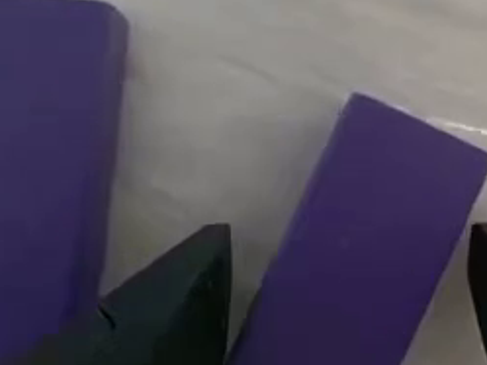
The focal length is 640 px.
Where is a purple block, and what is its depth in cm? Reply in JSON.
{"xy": [372, 239], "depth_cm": 9.6}
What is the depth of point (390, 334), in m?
0.096
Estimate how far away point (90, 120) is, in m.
0.098
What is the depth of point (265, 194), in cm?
11.3
